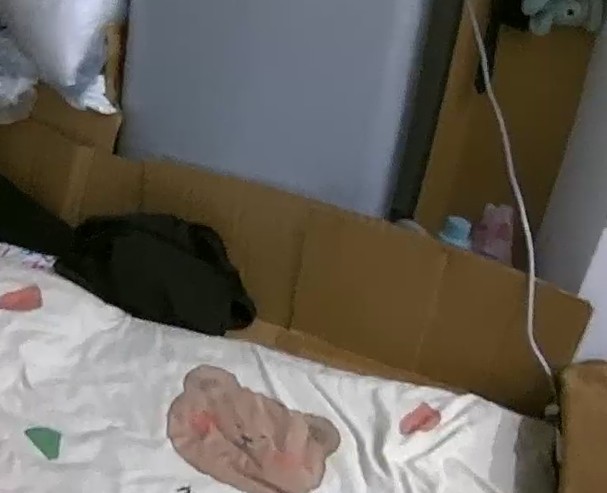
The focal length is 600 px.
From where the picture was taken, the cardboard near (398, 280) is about 0.89 m away.
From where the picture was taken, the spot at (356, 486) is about 0.66 m away.
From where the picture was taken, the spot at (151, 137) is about 0.99 m away.
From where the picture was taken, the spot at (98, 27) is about 0.89 m away.
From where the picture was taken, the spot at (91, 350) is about 0.78 m away.
